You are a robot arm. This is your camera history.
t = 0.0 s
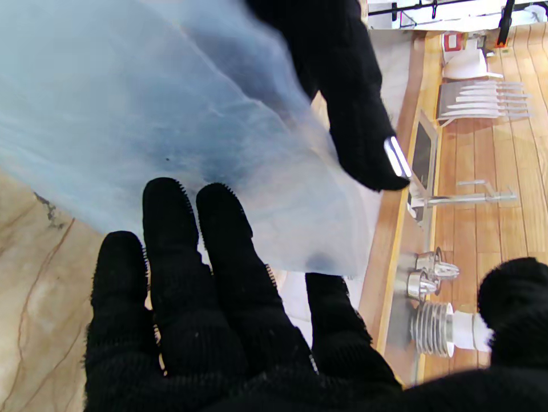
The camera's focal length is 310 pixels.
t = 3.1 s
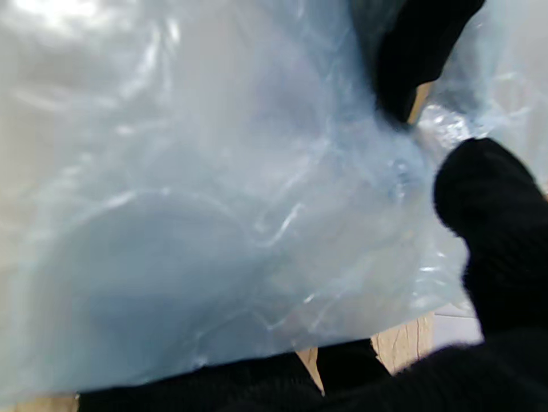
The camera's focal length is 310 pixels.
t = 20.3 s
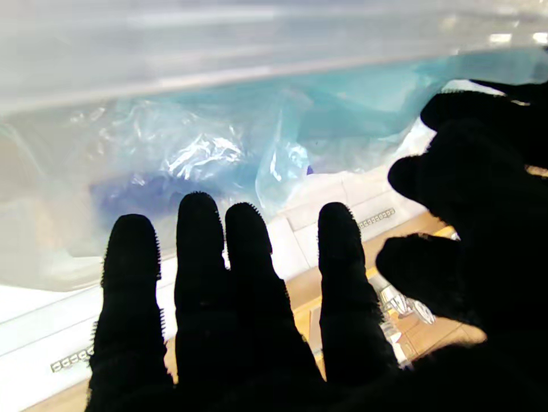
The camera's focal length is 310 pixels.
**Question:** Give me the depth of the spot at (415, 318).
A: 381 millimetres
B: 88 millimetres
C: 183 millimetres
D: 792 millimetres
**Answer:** A: 381 millimetres

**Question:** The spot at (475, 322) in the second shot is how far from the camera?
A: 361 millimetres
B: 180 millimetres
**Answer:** A: 361 millimetres

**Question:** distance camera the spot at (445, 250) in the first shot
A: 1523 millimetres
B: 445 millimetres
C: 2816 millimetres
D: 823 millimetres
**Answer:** B: 445 millimetres

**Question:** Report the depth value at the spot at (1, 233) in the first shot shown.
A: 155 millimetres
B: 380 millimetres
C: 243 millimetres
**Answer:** A: 155 millimetres

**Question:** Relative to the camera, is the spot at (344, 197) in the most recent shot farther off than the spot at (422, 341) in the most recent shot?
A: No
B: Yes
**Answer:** B: Yes

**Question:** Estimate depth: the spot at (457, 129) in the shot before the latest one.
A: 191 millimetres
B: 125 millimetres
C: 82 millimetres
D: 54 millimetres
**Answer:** B: 125 millimetres

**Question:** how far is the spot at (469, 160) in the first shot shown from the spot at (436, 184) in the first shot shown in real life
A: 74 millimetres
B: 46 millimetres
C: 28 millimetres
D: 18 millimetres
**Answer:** A: 74 millimetres

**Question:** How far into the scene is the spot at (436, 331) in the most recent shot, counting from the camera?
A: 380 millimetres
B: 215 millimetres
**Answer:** A: 380 millimetres

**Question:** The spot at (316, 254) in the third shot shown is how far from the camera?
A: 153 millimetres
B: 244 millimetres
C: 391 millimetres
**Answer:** C: 391 millimetres

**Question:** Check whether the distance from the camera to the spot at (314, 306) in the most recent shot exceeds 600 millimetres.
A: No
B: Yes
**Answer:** A: No

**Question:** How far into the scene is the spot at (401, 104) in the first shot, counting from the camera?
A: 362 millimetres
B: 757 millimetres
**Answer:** B: 757 millimetres

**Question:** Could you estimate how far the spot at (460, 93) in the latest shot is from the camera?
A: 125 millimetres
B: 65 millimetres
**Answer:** A: 125 millimetres

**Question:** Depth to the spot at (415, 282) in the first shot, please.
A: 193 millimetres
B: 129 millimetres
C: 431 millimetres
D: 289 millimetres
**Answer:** C: 431 millimetres

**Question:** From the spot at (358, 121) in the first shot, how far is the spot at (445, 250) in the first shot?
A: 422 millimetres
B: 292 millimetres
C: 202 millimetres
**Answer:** A: 422 millimetres

